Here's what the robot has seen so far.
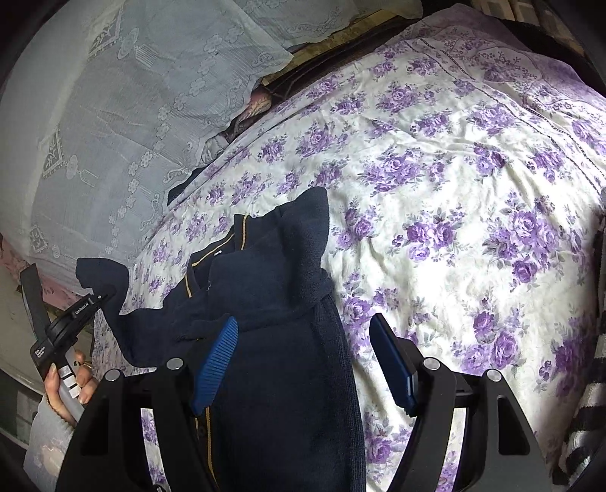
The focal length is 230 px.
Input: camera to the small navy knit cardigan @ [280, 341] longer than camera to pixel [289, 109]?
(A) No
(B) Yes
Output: (A)
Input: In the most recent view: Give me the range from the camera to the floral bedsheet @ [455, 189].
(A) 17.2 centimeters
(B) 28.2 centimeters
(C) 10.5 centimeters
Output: (A)
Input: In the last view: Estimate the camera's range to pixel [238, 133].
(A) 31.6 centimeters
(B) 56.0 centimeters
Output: (B)
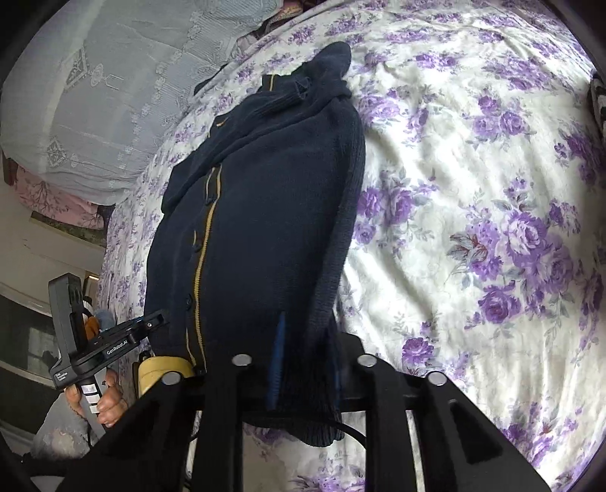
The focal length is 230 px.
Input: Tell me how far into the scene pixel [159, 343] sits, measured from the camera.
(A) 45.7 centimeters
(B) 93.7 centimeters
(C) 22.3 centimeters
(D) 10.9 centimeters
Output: (C)
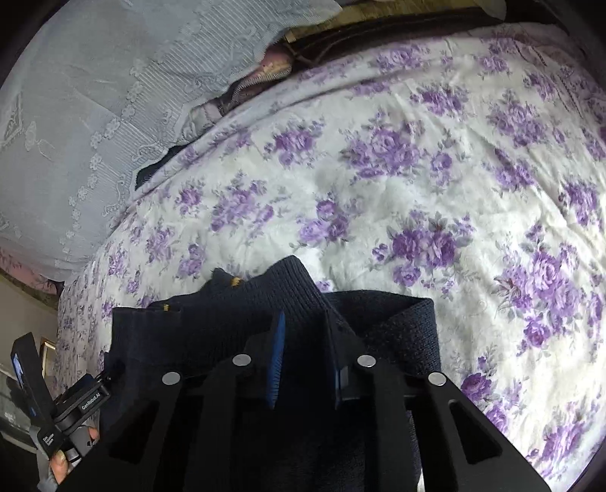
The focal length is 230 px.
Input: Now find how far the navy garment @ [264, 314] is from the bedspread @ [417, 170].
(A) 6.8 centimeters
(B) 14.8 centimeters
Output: (B)
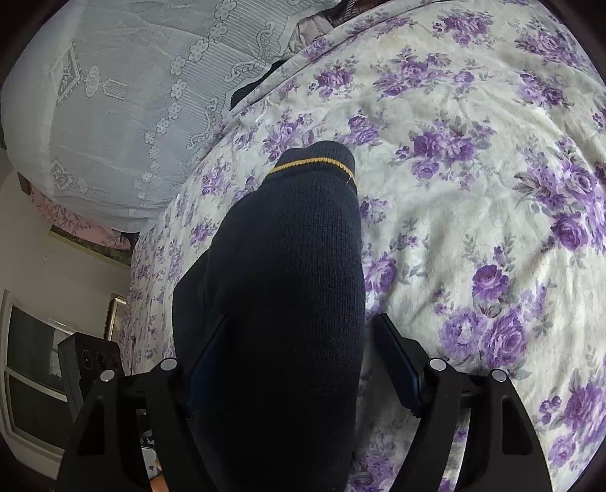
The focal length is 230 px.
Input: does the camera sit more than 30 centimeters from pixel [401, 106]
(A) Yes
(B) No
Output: (B)
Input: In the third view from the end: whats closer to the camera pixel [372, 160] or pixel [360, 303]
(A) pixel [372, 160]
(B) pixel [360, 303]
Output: (B)
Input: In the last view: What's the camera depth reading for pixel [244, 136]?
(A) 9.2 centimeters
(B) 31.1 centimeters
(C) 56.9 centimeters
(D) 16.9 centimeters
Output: (B)
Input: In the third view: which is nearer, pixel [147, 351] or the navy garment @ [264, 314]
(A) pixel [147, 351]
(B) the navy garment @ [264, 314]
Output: (B)
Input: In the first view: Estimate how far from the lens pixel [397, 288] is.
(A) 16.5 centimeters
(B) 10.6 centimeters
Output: (A)
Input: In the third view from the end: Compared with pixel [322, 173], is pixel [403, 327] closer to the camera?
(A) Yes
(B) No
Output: (A)
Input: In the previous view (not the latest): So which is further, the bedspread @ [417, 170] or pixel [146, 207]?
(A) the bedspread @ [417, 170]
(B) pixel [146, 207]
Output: (B)
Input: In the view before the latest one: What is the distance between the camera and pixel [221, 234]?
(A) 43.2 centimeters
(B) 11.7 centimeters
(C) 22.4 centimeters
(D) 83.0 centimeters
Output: (C)
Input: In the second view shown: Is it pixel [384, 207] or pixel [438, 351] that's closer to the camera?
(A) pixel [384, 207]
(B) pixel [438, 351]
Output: (B)
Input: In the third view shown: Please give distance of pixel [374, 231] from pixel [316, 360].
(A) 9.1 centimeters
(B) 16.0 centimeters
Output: (A)
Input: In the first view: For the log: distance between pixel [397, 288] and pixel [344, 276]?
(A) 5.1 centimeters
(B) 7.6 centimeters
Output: (A)
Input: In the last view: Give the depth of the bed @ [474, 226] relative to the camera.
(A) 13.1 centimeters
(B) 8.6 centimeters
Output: (B)
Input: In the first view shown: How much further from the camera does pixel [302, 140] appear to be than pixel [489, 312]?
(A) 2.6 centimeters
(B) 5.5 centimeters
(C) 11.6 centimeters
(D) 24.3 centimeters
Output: (D)
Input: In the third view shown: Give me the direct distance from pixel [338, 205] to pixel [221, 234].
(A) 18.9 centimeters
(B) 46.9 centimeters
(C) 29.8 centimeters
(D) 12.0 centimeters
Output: (D)
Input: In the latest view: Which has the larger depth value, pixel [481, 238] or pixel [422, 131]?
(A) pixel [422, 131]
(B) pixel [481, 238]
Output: (A)
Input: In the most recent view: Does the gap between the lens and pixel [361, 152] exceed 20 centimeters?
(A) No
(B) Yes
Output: (A)
